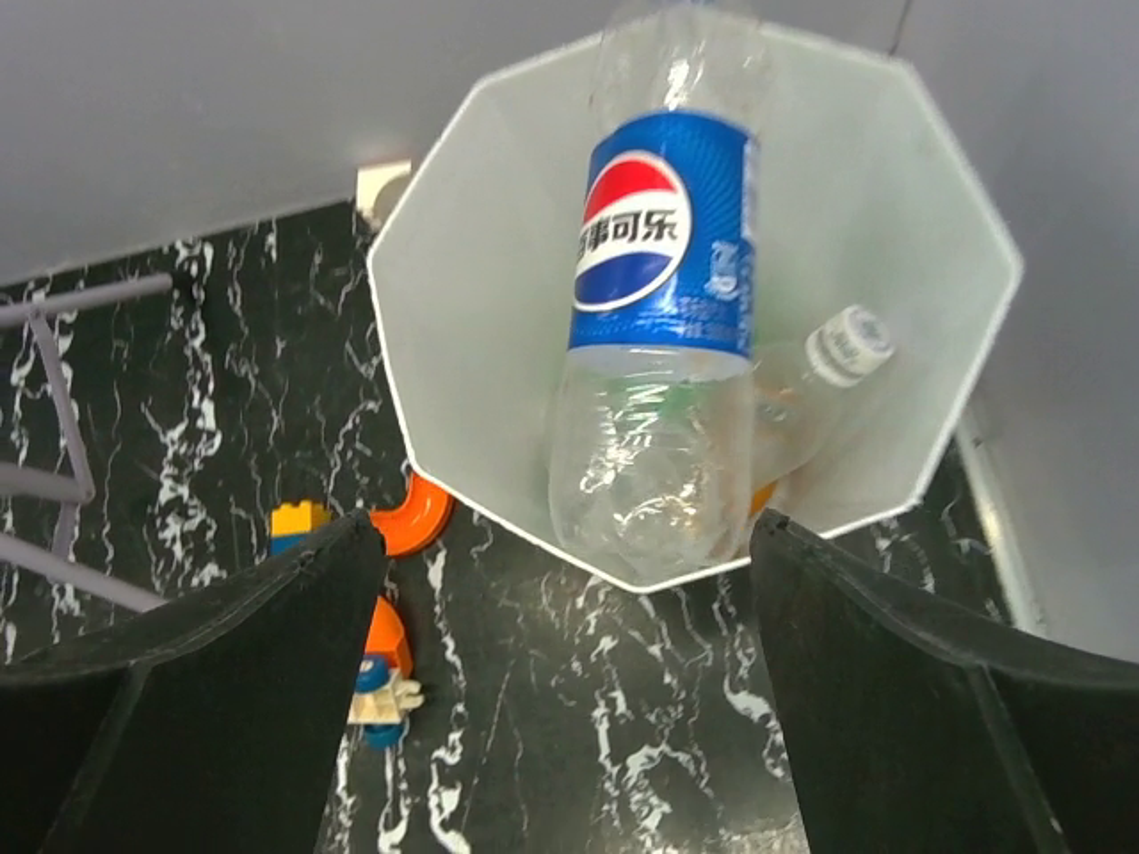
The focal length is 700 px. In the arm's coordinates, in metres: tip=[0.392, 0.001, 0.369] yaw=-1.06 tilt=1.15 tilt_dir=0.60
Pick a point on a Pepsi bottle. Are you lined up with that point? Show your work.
Pepsi bottle: at (654, 410)
Where the gripper would land if lowered straight down: (609, 562)
Offset right in the image ~ 0.016 m
Offset up in the image ~ 0.049 m
Image right, in the arm's axes = (cos(yaw), sin(yaw)) = (cos(-1.06), sin(-1.06)) = (0.489, -0.872)
Image up, in the arm's axes = (-sin(yaw), cos(yaw)) = (0.872, 0.489)
Move = offset right * image right + offset up * image up = 0.016 * (0.489, -0.872) + 0.049 * (0.872, 0.489) = (0.051, 0.010) m
Goal = tip + move = (0.392, 0.001) + (0.051, 0.010) = (0.443, 0.011) m
Distance to move = sqrt(0.051**2 + 0.010**2) = 0.052 m
Lined up (within 0.02 m)? 0.052 >= 0.02, so no
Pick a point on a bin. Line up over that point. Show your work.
Bin: at (880, 217)
Where the gripper would land if lowered straight down: (609, 562)
Offset right in the image ~ 0.109 m
Offset up in the image ~ 0.146 m
Image right, in the arm's axes = (cos(yaw), sin(yaw)) = (cos(-1.06), sin(-1.06)) = (0.489, -0.872)
Image up, in the arm's axes = (-sin(yaw), cos(yaw)) = (0.872, 0.489)
Move = offset right * image right + offset up * image up = 0.109 * (0.489, -0.872) + 0.146 * (0.872, 0.489) = (0.181, -0.024) m
Goal = tip + move = (0.392, 0.001) + (0.181, -0.024) = (0.573, -0.023) m
Distance to move = sqrt(0.181**2 + (-0.024)**2) = 0.183 m
Lined up before moving (within 0.02 m)? 0.183 >= 0.02, so no
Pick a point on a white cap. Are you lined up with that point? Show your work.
White cap: at (848, 347)
Where the gripper would land if lowered straight down: (609, 562)
Offset right in the image ~ 0.096 m
Offset up in the image ~ 0.099 m
Image right, in the arm's axes = (cos(yaw), sin(yaw)) = (cos(-1.06), sin(-1.06)) = (0.489, -0.872)
Image up, in the arm's axes = (-sin(yaw), cos(yaw)) = (0.872, 0.489)
Move = offset right * image right + offset up * image up = 0.096 * (0.489, -0.872) + 0.099 * (0.872, 0.489) = (0.133, -0.035) m
Goal = tip + move = (0.392, 0.001) + (0.133, -0.035) = (0.525, -0.034) m
Distance to move = sqrt(0.133**2 + (-0.035)**2) = 0.138 m
Lined up (within 0.02 m)? 0.138 >= 0.02, so no
